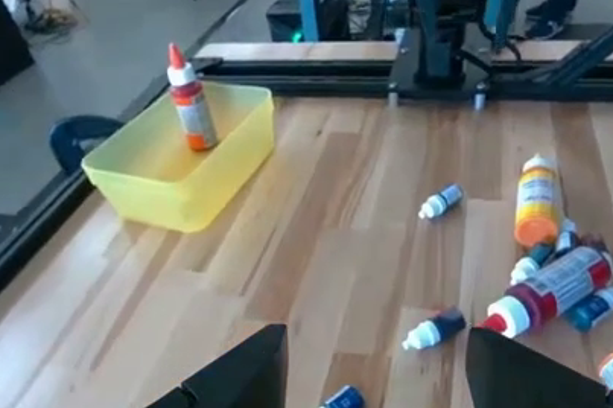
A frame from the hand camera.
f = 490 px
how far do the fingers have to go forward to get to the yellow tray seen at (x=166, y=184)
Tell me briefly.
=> That'd be 340 mm.
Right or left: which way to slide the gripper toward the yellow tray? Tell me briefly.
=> Left, no doubt.
